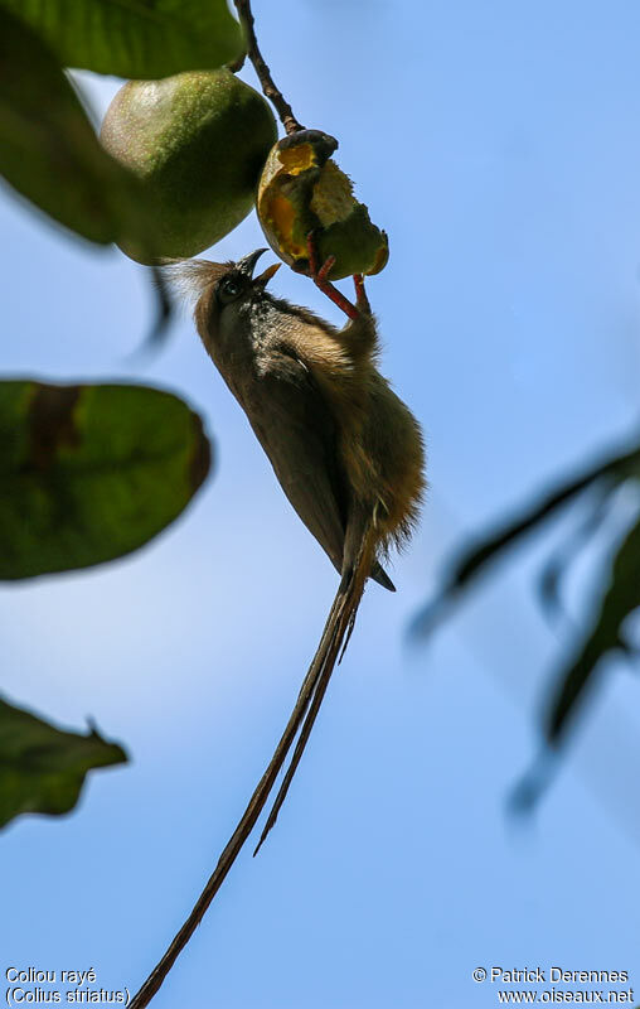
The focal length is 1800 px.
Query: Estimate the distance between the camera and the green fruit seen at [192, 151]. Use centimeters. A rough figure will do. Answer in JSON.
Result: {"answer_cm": 63}
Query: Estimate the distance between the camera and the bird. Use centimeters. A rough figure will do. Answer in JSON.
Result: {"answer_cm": 75}
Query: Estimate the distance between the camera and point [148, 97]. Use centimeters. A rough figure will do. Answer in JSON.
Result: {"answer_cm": 65}
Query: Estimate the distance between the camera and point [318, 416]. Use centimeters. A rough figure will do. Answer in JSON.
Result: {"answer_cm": 76}
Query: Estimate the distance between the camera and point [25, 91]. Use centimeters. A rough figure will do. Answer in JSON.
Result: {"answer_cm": 37}
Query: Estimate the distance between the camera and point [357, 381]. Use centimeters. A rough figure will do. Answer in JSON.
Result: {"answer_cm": 76}
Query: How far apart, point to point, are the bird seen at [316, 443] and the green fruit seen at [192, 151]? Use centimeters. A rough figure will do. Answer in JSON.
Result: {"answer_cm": 16}
